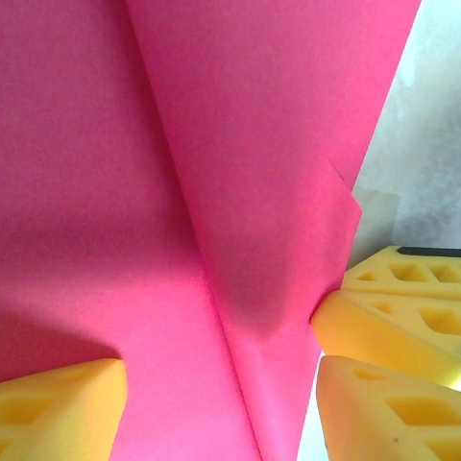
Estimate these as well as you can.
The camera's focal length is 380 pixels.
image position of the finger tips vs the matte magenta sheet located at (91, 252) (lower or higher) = Lower
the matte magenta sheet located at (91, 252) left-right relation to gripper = Left
